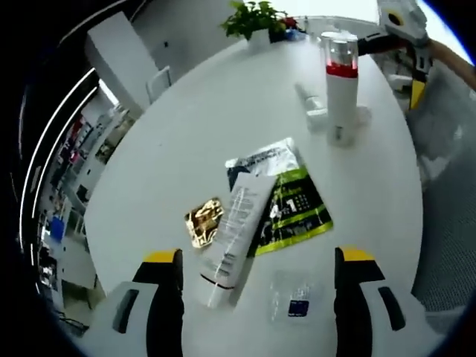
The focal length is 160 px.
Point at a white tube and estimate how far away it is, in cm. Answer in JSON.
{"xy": [224, 259], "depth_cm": 16.0}
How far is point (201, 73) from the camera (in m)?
0.712
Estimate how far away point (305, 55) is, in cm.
46.8
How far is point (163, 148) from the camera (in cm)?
37.4
